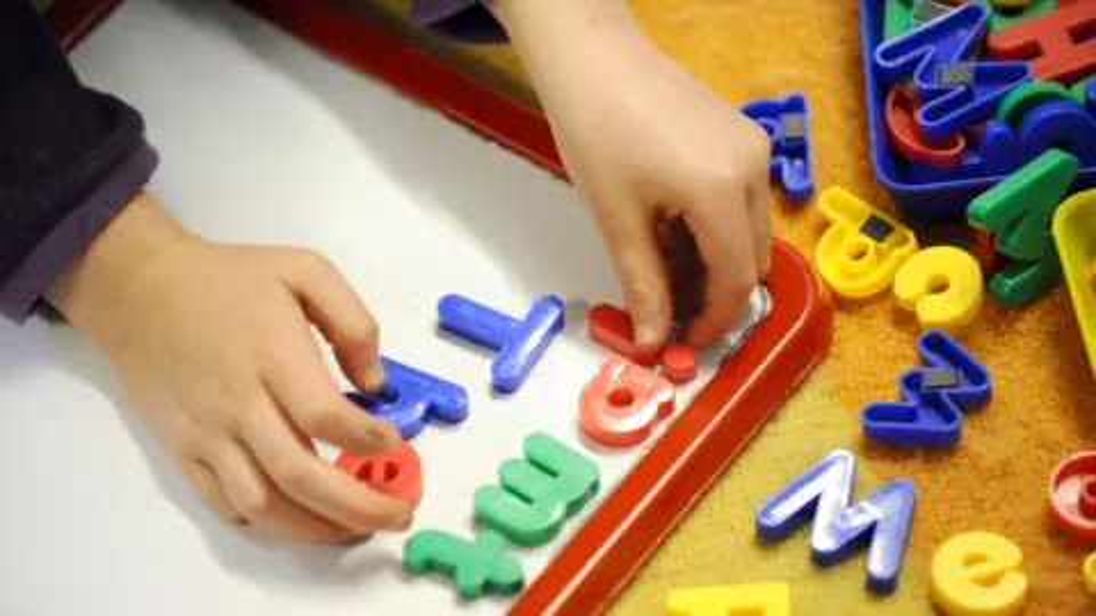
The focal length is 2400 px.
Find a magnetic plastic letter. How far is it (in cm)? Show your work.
Position in the image: (843, 519)
Endpoints: (777, 493), (905, 539)
Span in pixels = √((905 - 777)² + (539 - 493)²) = 136 px
True span ≈ 3.4 cm
Distance = focal length × true span / span in pixels = 2400 × 3.4 / 136 = 60.0 cm
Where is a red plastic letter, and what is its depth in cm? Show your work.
Position in the image: (624, 404)
Endpoints: (583, 427), (665, 379)
Span in pixels = √((665 - 583)² + (427 - 379)²) = 95 px
True span ≈ 2.5 cm
Distance = focal length × true span / span in pixels = 2400 × 2.5 / 95 = 63.2 cm
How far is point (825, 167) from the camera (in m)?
0.689
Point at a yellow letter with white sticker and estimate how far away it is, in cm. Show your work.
Position in the image: (859, 245)
Endpoints: (832, 188), (880, 290)
Span in pixels = √((880 - 832)² + (290 - 188)²) = 113 px
True span ≈ 3.1 cm
Distance = focal length × true span / span in pixels = 2400 × 3.1 / 113 = 65.8 cm
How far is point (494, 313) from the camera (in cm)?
64.9
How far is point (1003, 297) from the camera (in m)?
0.640
